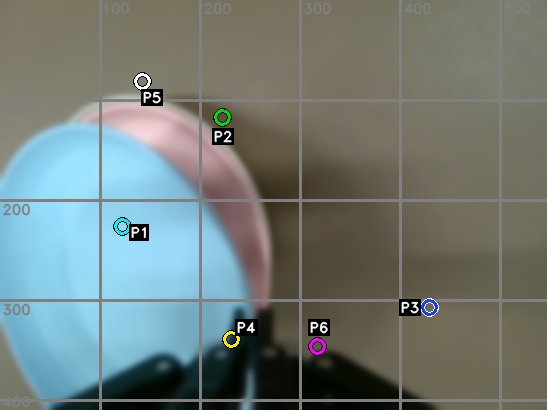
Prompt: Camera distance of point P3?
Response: It's roughly 21.2 cm from the lens.

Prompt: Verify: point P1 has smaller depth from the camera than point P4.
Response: No

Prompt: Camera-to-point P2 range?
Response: About 21.8 cm from the camera.

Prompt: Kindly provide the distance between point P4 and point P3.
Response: 14.4 cm or so.

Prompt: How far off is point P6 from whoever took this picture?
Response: Somewhere near 23.5 cm.

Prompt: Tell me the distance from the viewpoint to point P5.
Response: Around 23.4 cm.

